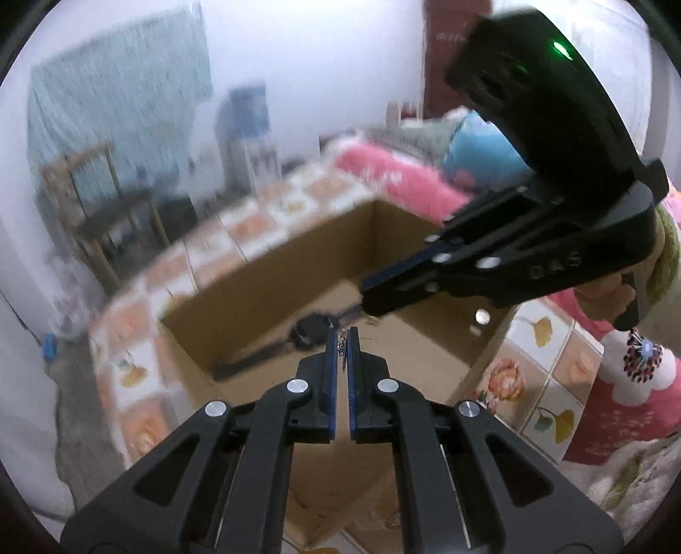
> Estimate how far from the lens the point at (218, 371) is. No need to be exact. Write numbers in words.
Ten inches
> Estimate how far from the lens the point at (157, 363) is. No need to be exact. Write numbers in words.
Ten inches
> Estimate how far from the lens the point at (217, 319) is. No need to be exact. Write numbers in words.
Ten inches
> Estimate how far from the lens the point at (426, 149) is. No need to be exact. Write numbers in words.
Twenty-four inches
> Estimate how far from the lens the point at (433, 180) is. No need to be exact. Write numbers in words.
Twenty inches
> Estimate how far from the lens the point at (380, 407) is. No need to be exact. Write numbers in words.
Three inches
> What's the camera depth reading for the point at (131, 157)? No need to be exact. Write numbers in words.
Forty-one inches
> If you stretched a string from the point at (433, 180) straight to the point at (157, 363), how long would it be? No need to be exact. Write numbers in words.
Twenty-three inches
